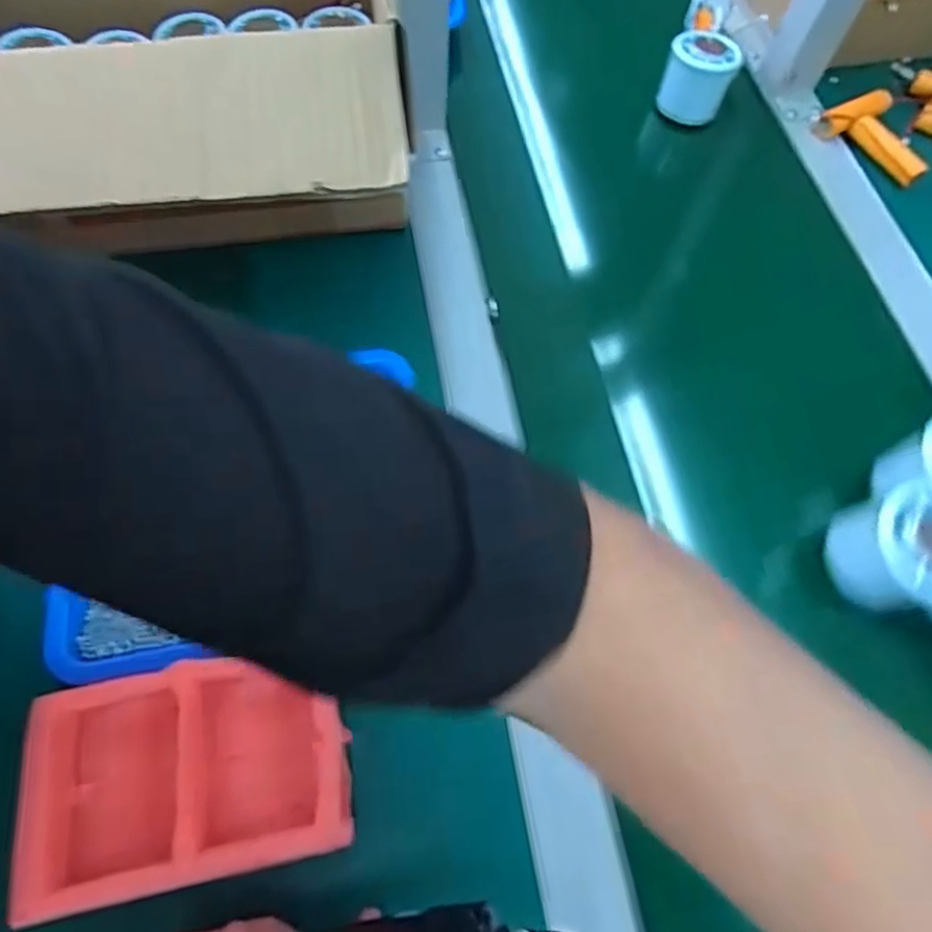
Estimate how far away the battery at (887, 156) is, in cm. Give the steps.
Endpoints: (854, 121), (916, 180)
True size ~ 7.4 cm
Size in the image = sqrt((916 - 854)**2 + (180 - 121)**2) = 86 px
Focal length ~ 680 px
Depth = focal length * true size / size in the image = 680 * 7.4 / 86 = 58.5 cm
